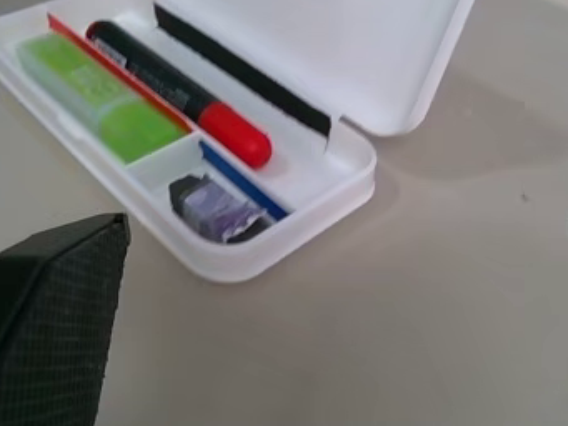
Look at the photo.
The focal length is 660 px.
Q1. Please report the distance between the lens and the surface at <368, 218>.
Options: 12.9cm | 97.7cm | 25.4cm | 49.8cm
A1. 25.4cm

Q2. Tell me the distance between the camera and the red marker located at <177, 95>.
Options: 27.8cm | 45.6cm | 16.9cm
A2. 27.8cm

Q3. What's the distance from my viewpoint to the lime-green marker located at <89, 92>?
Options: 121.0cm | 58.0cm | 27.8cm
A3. 27.8cm

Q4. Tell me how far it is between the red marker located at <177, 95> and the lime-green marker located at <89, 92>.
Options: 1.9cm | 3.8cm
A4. 3.8cm

